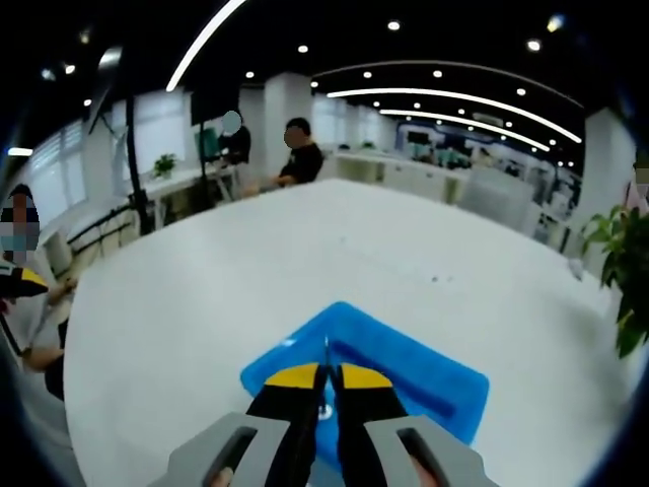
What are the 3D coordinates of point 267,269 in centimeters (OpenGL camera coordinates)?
(-10.1, -1.9, -35.3)

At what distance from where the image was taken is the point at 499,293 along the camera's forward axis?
29.3cm

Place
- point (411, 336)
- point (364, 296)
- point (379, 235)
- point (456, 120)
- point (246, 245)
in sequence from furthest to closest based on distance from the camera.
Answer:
point (456, 120) → point (379, 235) → point (246, 245) → point (364, 296) → point (411, 336)

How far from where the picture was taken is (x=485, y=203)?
3.155 ft

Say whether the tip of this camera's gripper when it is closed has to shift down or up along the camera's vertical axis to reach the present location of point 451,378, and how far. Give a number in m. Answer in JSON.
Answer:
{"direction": "down", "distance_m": 0.043}

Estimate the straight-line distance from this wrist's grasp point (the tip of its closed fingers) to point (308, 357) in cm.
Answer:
8.3

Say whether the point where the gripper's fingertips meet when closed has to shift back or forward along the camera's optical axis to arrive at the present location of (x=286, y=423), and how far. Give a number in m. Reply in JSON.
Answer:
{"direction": "back", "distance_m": 0.074}

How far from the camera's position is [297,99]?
2840 millimetres

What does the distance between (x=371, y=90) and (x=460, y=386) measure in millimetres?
4857

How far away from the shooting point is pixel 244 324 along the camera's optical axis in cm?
24.7

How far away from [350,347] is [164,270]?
375 mm

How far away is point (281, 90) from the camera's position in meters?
2.616

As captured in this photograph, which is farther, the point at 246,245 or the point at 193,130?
the point at 193,130

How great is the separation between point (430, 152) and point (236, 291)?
5.045 metres

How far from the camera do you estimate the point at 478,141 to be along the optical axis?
3533mm

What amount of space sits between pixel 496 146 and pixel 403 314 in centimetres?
547.5

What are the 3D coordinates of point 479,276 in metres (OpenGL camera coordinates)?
(0.292, -0.035, -0.339)

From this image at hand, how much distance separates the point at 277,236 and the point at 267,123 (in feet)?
11.990

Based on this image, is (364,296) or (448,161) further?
(448,161)

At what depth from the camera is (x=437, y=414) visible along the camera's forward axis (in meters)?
0.144

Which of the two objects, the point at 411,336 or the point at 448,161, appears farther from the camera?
the point at 448,161

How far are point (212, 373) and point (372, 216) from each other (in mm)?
526

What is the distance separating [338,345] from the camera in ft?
0.715

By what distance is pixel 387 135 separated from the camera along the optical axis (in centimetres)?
489.4

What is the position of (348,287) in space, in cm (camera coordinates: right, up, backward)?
(3.1, -4.4, -31.6)

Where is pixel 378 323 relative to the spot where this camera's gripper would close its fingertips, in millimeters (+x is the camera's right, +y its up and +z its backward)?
(42, 3, -59)

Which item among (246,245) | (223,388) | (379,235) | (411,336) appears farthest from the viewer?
(379,235)
